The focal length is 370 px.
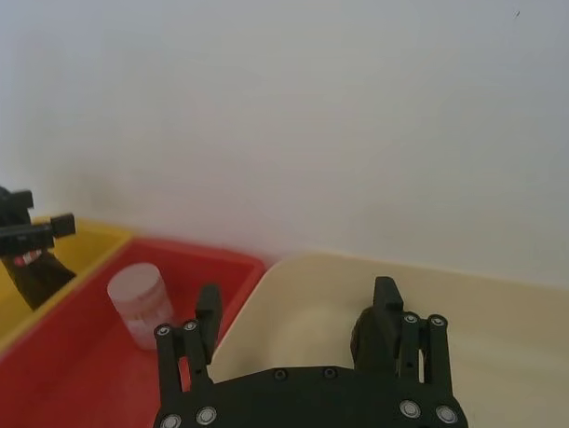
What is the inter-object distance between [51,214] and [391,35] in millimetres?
503

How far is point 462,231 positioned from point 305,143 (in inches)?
6.02

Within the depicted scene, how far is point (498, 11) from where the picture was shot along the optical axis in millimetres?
221

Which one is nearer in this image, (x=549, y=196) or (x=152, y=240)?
(x=549, y=196)

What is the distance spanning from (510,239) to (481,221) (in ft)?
0.090

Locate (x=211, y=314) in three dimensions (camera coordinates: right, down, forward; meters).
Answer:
(-0.031, 0.043, 0.156)

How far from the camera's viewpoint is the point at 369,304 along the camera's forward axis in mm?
373

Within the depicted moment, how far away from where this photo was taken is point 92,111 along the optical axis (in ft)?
1.265

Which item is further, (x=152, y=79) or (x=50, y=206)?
(x=50, y=206)

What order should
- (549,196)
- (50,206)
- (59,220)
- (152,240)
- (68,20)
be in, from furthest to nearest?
1. (50,206)
2. (152,240)
3. (68,20)
4. (59,220)
5. (549,196)

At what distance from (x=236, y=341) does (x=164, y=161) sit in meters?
0.203

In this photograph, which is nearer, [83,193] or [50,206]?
[83,193]

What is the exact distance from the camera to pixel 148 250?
42.2 centimetres

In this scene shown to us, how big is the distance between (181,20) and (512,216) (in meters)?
0.309

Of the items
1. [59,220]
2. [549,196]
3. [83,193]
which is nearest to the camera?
[549,196]

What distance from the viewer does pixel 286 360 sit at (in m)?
0.353

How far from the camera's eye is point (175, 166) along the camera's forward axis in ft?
1.269

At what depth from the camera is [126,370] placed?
360 mm

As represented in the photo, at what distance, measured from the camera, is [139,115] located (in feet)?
1.201

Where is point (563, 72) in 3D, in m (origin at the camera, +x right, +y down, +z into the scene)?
(0.174, -0.088, 0.227)

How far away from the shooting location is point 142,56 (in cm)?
32.7

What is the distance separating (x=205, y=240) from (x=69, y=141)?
0.197 meters

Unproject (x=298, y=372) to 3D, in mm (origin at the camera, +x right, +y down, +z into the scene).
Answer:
(4, 50, 115)
